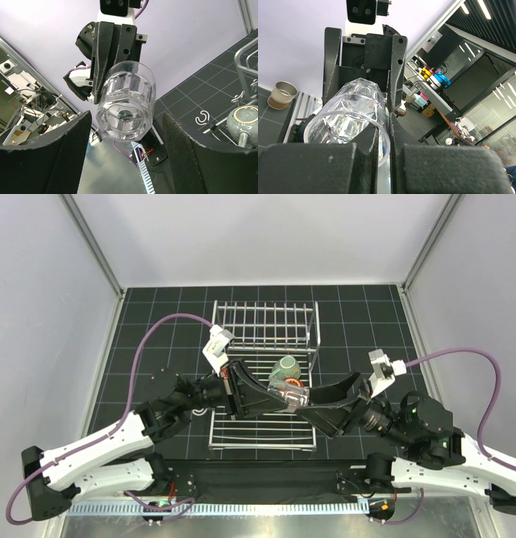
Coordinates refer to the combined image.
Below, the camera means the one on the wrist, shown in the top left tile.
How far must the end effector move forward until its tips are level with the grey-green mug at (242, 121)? 4.2 in
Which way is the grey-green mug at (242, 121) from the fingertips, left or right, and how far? right 10.3 in
